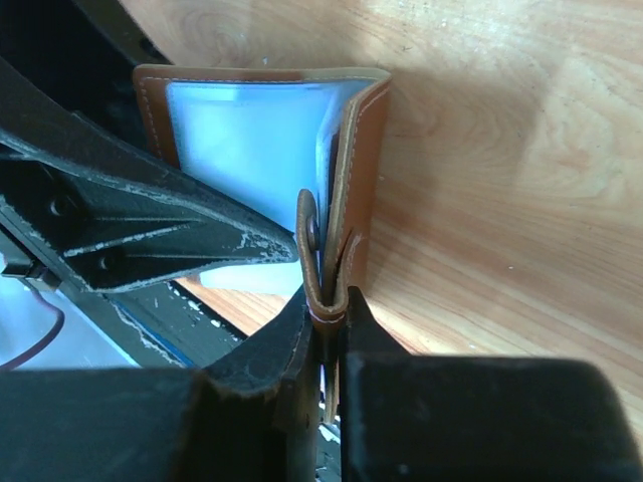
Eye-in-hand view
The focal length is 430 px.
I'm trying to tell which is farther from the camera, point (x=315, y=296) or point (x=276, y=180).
Point (x=276, y=180).
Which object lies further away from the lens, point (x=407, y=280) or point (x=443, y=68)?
Point (x=407, y=280).
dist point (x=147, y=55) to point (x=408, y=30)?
About 9.4 cm.
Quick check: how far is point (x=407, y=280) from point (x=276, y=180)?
About 7.0 cm.
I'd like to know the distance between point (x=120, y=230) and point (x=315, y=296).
About 8.4 cm.
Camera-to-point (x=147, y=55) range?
About 16.0 cm.
